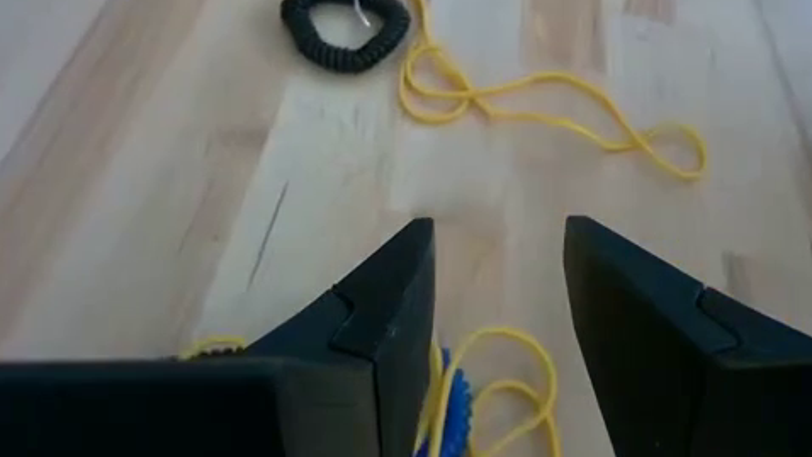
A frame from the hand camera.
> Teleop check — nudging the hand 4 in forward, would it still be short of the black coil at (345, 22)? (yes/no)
yes
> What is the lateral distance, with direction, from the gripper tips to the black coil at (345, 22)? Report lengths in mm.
left 59 mm
